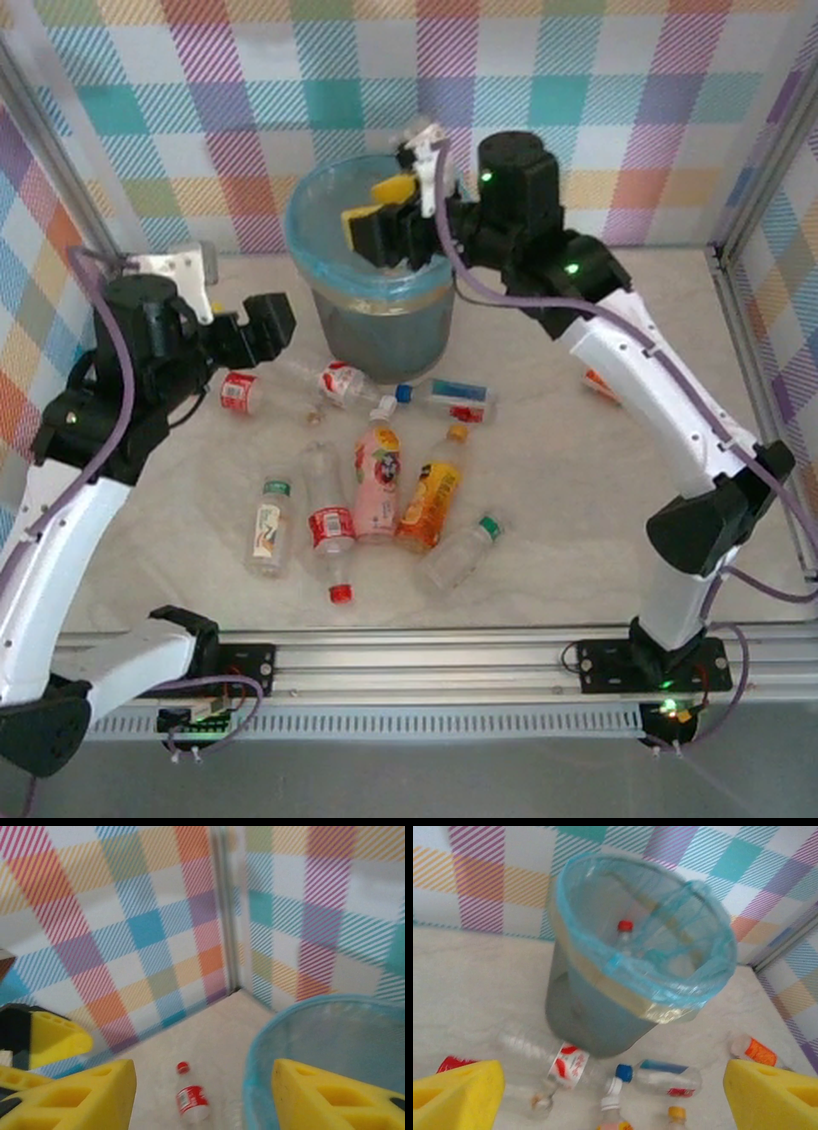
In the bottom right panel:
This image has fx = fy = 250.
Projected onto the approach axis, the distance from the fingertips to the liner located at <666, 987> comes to 15.3 centimeters.
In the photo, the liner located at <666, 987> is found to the right of the gripper.
